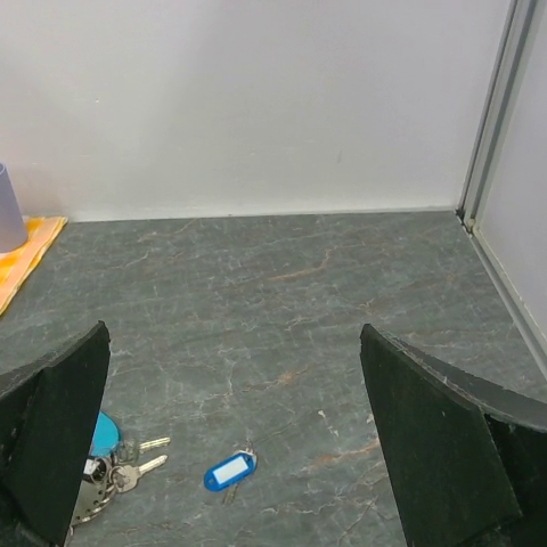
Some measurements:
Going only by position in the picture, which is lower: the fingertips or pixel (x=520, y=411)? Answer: pixel (x=520, y=411)
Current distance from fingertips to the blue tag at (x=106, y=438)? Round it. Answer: 35 cm
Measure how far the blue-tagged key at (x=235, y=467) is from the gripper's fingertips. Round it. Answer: 30 cm
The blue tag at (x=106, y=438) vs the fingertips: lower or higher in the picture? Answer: lower
